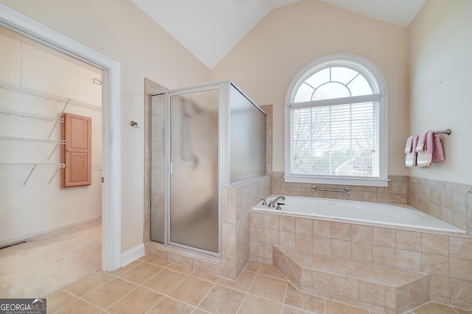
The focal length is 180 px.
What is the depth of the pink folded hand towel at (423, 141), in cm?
191.4
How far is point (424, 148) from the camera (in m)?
1.859
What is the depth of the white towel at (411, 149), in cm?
209.4
